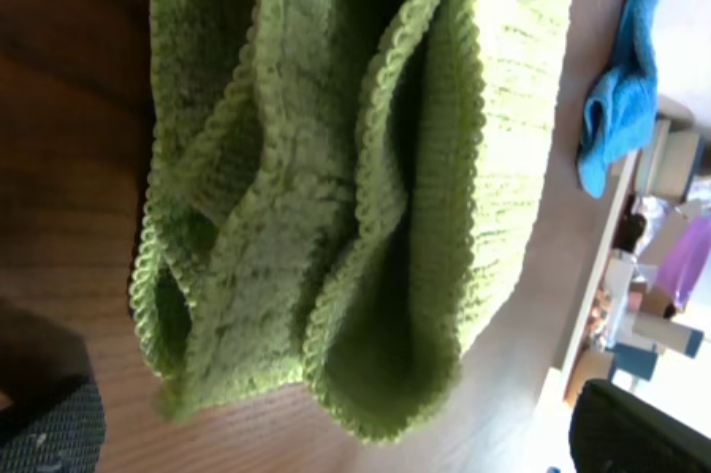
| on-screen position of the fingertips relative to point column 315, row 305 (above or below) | below |
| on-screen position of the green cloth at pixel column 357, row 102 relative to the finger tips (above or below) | above |
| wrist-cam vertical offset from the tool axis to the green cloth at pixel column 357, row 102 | up by 0.054 m |
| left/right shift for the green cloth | right by 0.005 m |
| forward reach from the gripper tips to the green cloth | 0.006 m |
